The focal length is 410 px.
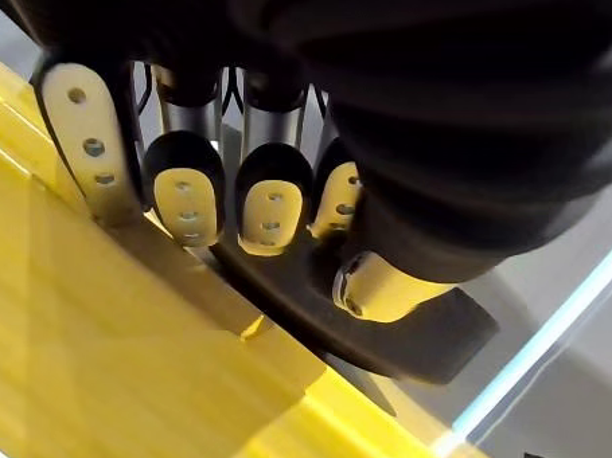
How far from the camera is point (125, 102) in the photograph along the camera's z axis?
0.088 m

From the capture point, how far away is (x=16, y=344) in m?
0.097

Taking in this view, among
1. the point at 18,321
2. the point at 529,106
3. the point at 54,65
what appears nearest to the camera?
the point at 529,106

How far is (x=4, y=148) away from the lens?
0.099 meters

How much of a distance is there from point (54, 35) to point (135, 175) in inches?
1.38

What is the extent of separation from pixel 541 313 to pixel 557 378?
0.120m

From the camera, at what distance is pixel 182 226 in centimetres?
11.0

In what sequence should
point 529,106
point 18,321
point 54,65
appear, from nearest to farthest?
point 529,106, point 54,65, point 18,321

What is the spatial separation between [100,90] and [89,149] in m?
0.017

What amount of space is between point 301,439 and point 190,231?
63 millimetres

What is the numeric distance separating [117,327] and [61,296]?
0.016m

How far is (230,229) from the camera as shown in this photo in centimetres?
12.3

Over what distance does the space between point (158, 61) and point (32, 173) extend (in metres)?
0.050

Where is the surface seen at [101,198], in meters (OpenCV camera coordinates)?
(-0.052, -0.008, 0.100)

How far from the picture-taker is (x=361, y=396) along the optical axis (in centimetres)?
11.0

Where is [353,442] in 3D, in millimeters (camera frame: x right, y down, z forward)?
(12, 57, 105)

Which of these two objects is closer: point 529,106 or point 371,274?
point 529,106

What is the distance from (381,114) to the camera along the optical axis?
64 millimetres

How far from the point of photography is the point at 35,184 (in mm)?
100

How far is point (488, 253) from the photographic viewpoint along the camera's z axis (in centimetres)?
7.6

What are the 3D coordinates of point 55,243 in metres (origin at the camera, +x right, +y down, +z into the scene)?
(-0.064, 0.004, 0.099)

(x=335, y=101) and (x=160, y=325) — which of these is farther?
(x=160, y=325)

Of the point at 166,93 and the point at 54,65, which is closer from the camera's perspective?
the point at 54,65
